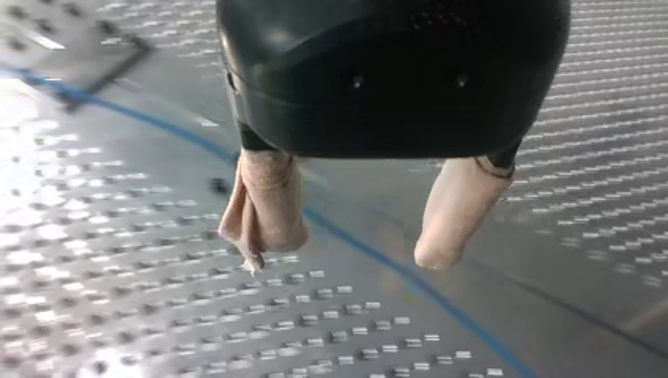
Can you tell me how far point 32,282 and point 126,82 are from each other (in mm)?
176

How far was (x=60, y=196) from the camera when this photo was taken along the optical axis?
312 millimetres

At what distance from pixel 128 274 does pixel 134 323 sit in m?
0.03

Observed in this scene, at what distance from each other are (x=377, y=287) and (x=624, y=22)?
1.583 ft

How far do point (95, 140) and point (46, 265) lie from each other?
0.328 ft

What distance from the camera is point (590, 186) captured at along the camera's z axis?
392 millimetres

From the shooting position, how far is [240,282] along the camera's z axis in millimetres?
295

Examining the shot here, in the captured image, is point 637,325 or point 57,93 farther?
point 57,93

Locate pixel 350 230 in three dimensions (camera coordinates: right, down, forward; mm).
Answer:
(8, 19, 330)

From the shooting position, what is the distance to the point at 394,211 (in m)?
0.35

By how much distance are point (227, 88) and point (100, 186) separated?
0.424 ft

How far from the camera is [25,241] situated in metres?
0.29

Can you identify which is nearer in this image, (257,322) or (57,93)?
(257,322)

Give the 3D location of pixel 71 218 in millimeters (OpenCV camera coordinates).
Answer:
(-170, 9, 305)

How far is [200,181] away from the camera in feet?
1.10

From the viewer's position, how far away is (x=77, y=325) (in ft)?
0.87

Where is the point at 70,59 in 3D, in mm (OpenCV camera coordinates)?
(-212, -114, 379)

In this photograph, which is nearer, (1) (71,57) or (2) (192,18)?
(1) (71,57)

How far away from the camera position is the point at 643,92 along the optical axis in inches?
19.05

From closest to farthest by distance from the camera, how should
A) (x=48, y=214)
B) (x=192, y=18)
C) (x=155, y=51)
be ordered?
1. (x=48, y=214)
2. (x=155, y=51)
3. (x=192, y=18)

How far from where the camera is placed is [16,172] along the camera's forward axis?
0.32 meters

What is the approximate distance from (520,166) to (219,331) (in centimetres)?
26.9

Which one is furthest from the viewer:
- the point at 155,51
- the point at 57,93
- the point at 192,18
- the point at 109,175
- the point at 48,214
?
the point at 192,18
